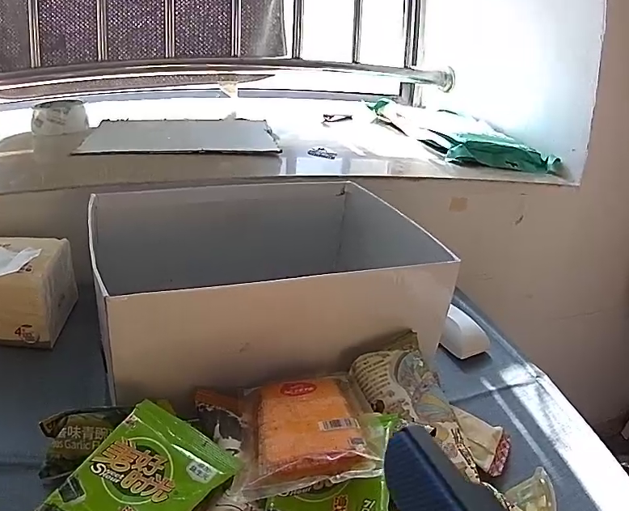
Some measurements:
Prompt: Can you tell how far the surface at (370, 217) is from the camera (inches)?
Response: 20.9

Prompt: Which of the surface at (263, 214) and the surface at (598, 363) is at the greater distance from the camera?
Response: surface at (598, 363)

Prompt: how far away is the surface at (113, 413) from the camera in this shot
Measure in inches.
Response: 12.4

Prompt: Find the distance between the surface at (365, 393) and the camera. Measure in inches.
Response: 14.2

Prompt: I'd like the distance from the camera to the surface at (86, 344). Measure in inches.
Response: 17.0

Prompt: 39in — is the surface at (95, 327) closer than that to the camera?
Response: Yes

Prompt: So how far is the surface at (113, 413) from the surface at (365, 393) (inches)?
Response: 7.2

